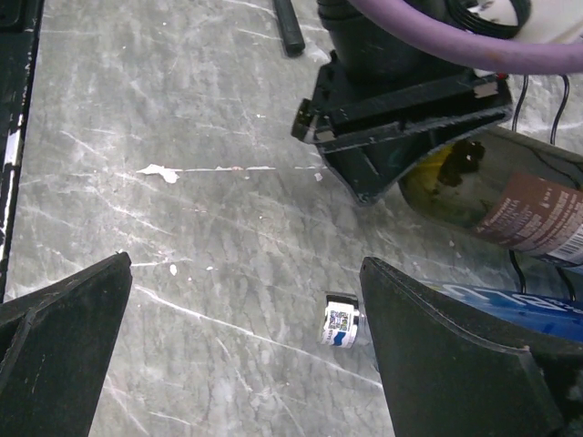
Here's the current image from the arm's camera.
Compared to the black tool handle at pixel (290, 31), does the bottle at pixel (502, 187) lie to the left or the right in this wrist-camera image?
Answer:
right
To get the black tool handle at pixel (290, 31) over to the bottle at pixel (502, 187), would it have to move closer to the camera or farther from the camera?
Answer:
closer
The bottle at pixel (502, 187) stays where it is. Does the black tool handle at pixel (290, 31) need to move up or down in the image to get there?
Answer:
down
